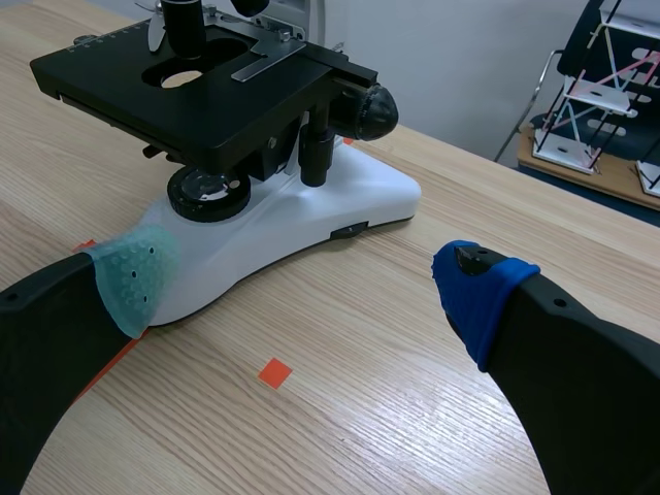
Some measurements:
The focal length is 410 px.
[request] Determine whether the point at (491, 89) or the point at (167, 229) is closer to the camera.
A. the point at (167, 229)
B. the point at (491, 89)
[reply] A
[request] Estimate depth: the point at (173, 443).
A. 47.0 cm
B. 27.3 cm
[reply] B
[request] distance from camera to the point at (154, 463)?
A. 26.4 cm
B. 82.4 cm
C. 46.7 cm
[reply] A
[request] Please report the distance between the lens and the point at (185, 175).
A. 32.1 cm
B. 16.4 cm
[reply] A
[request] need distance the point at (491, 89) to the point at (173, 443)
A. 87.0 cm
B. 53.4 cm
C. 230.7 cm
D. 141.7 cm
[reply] D
